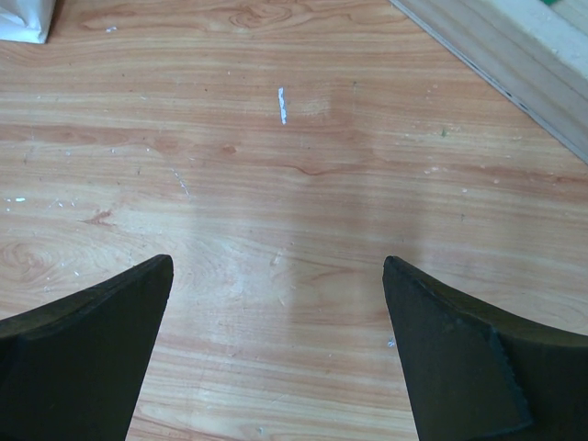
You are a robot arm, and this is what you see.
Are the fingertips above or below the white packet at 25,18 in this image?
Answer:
below
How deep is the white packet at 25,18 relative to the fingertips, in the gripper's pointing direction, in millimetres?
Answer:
207 mm
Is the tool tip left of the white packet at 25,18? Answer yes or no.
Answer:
no
